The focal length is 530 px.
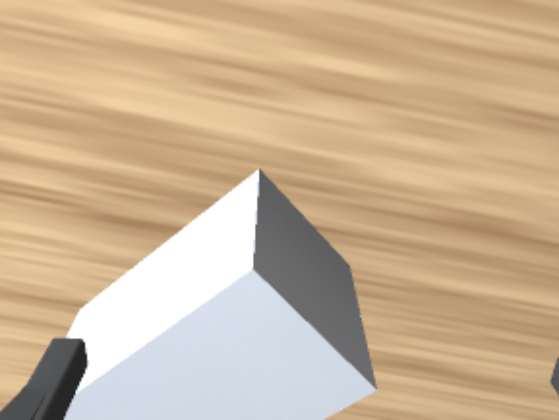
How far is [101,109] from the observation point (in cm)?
13.2

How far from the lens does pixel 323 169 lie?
140 mm

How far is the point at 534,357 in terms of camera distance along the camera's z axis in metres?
0.17

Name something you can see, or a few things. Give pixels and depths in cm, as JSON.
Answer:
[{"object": "block", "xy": [213, 353], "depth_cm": 10.8}]

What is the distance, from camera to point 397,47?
126 millimetres

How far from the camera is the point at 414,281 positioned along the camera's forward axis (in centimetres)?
15.7

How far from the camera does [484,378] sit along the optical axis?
175 millimetres

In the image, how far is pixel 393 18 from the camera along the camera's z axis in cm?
12.3
